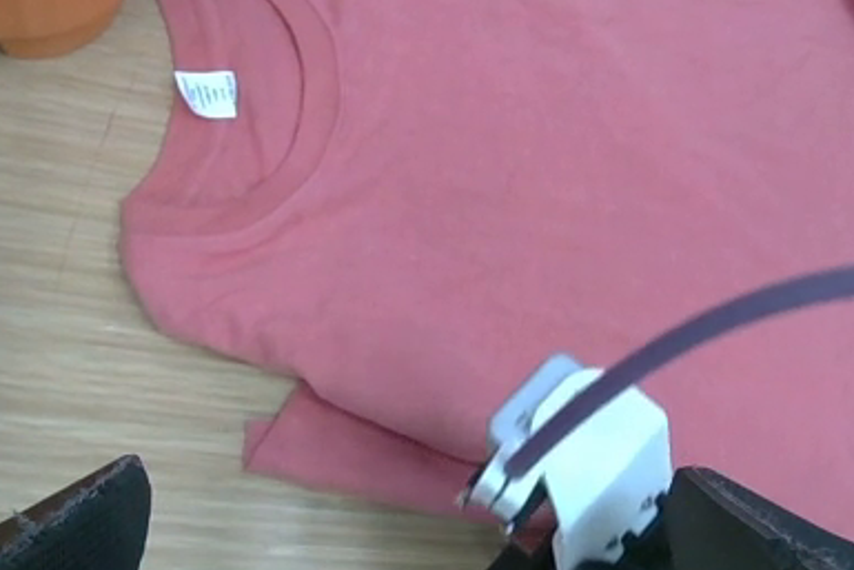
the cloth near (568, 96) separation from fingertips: 44 cm
